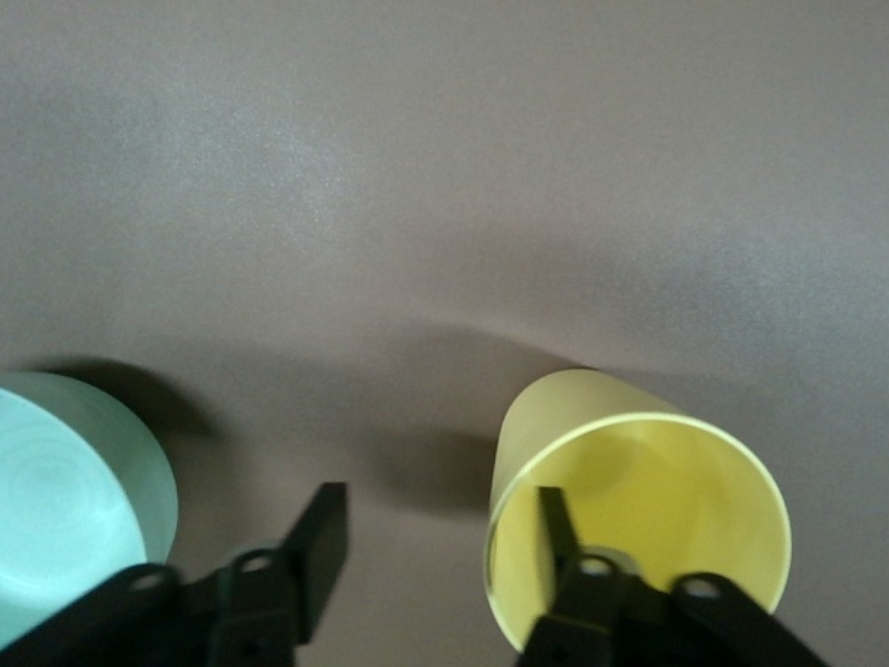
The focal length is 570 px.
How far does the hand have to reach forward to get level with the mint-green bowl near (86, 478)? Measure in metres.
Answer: 0.05
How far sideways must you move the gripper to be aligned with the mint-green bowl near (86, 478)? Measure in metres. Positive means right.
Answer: -0.14
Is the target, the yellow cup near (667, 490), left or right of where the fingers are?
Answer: right
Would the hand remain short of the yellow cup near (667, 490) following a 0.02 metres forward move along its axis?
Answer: yes
